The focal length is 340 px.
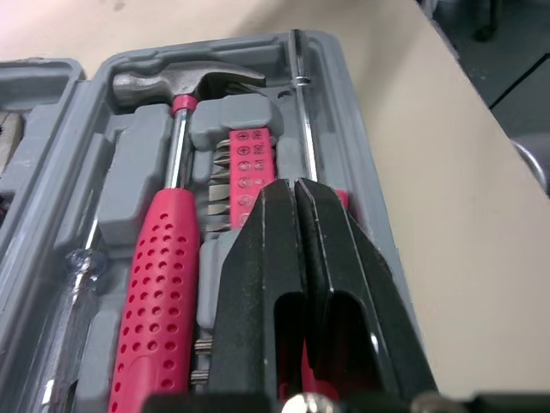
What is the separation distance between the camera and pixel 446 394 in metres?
0.092

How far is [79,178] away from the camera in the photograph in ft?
0.436

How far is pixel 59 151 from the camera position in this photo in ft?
0.454

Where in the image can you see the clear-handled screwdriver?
(73, 284)

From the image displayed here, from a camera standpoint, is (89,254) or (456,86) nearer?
(89,254)

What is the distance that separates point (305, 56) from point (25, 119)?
0.471 ft

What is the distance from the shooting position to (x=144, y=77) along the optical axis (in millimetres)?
165

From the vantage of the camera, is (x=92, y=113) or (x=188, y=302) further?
(x=92, y=113)

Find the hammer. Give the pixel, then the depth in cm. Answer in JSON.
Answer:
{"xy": [186, 84], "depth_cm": 15.8}

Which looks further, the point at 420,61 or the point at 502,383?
the point at 420,61

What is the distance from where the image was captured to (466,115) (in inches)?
6.27

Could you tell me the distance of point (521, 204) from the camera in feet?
0.417

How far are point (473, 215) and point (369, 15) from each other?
16.8 centimetres

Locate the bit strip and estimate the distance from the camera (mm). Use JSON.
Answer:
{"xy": [246, 164], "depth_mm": 123}

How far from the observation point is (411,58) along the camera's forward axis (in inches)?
7.57

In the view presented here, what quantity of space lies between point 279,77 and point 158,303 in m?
0.129

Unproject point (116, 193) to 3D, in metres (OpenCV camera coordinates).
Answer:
(-0.060, -0.005, 0.125)

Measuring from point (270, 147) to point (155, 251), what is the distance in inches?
2.21

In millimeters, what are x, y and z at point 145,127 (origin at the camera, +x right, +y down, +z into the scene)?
(-57, -34, 147)

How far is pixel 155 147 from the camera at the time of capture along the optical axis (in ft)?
0.453
